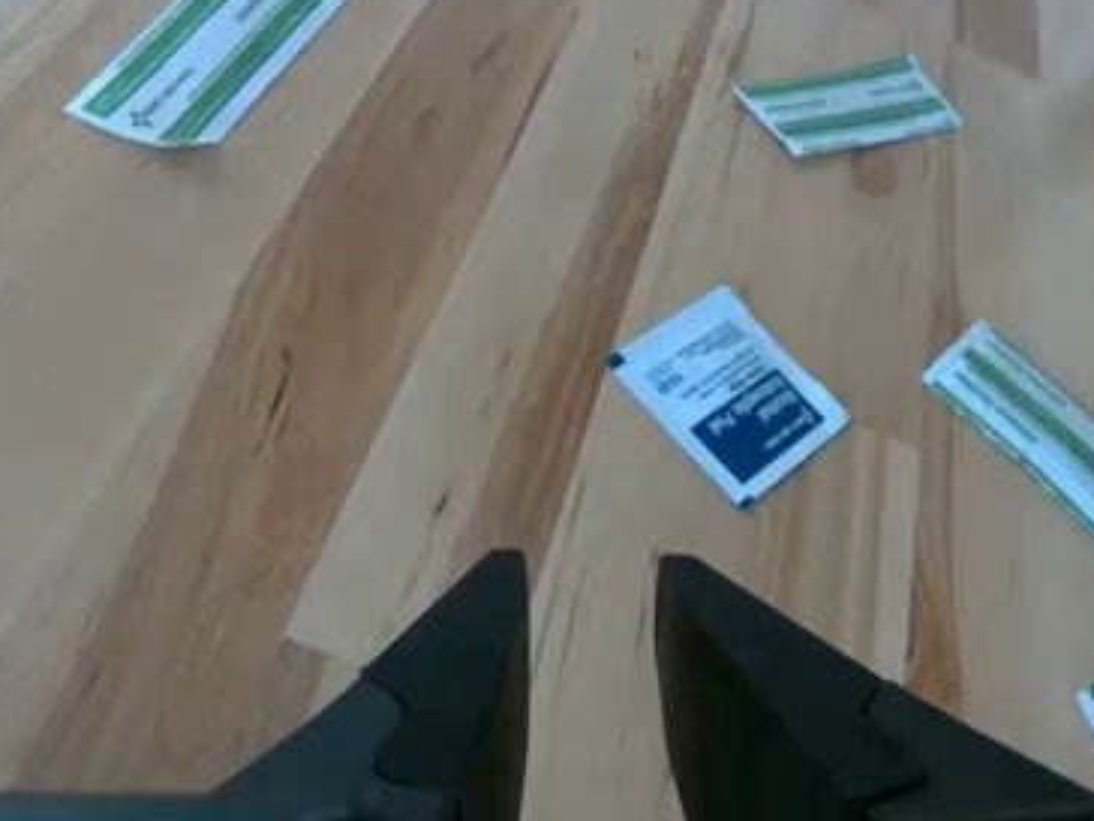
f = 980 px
how wide the blue-marked packet at (704, 368) is?
A) 0.03 m
B) 0.05 m
B)
The blue-marked packet at (704, 368) — depth?
A) 0.54 m
B) 0.25 m
B)
